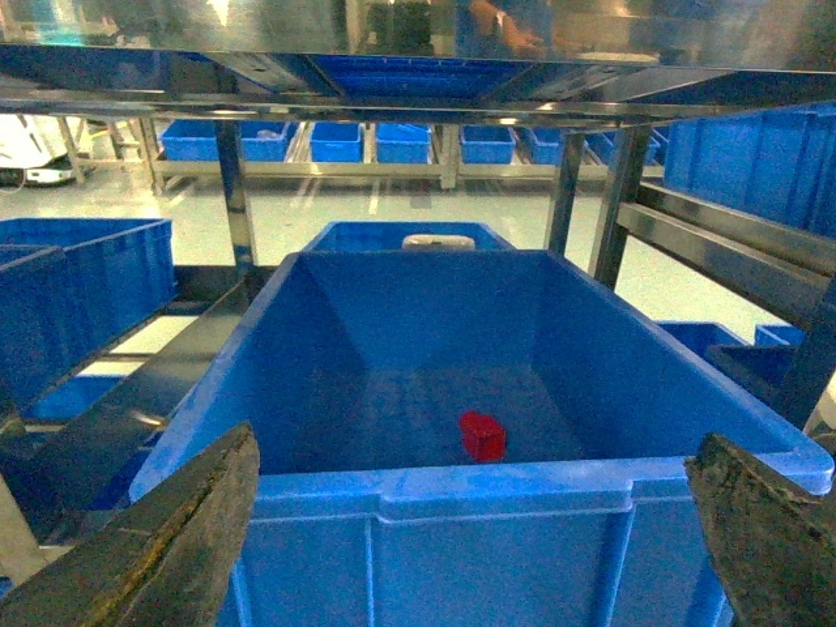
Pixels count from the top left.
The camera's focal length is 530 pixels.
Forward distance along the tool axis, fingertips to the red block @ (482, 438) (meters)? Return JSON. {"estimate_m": 0.327}
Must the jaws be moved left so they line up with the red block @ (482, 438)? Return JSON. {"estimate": false}
